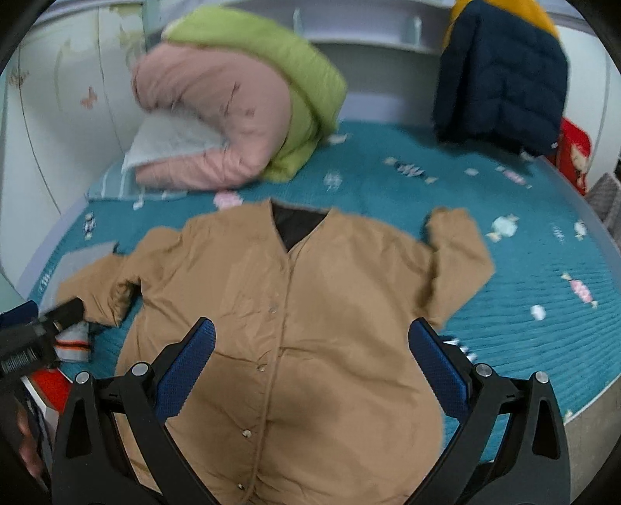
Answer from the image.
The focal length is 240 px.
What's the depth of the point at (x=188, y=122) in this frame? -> 516 millimeters
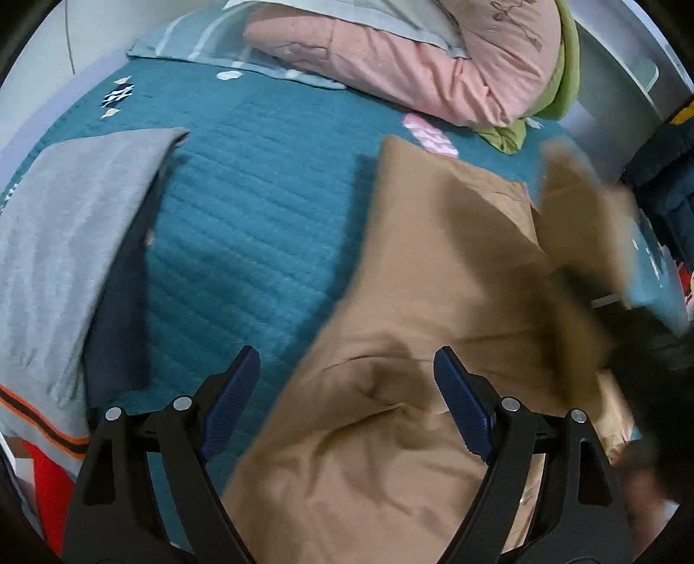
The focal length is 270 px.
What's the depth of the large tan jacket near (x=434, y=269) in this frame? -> 172 millimeters
